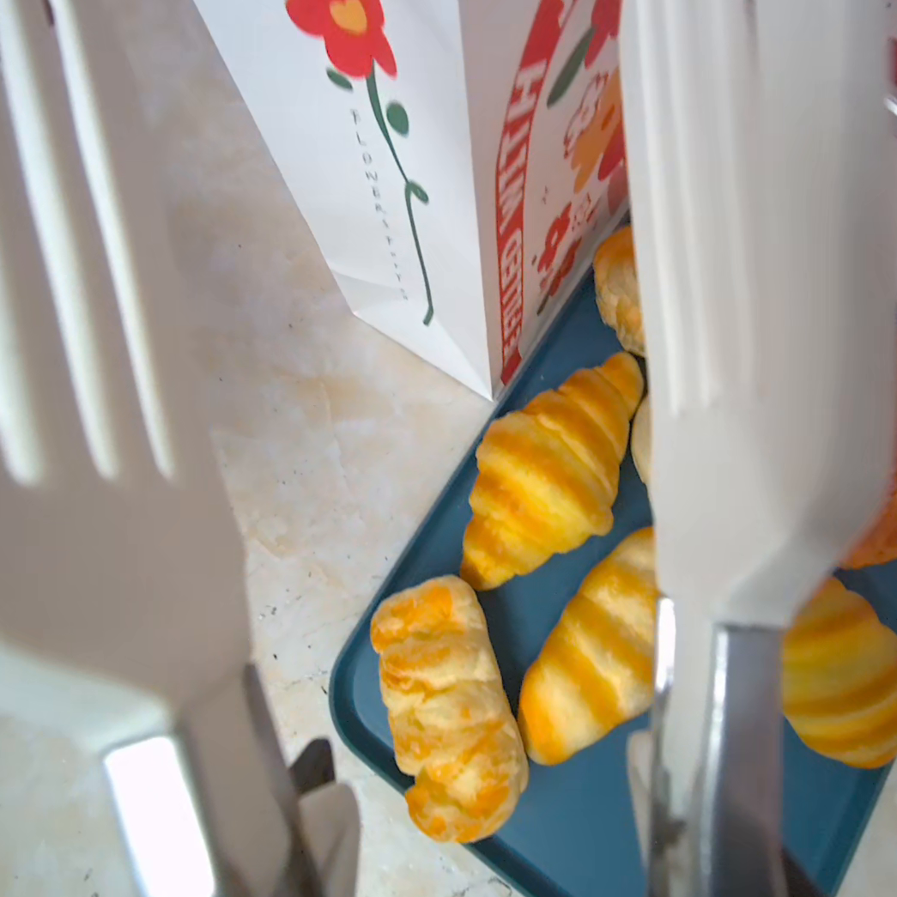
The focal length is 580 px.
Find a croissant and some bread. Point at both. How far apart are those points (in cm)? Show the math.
Croissant: pixel (845, 662), depth: about 27.5 cm
Bread: pixel (457, 741), depth: about 27.1 cm
Offset in the image plane: about 18.7 cm
Depth offset = 27.5 - 27.1 = 0.4 cm
Distance = sqrt(offset in the image plane^2 + depth offset^2) = sqrt(18.7^2 + 0.4^2) = 18.7 cm
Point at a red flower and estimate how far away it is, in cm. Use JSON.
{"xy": [336, 11], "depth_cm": 14.3}
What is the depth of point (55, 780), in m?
0.313
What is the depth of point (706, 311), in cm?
6.1
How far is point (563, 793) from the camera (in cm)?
30.7
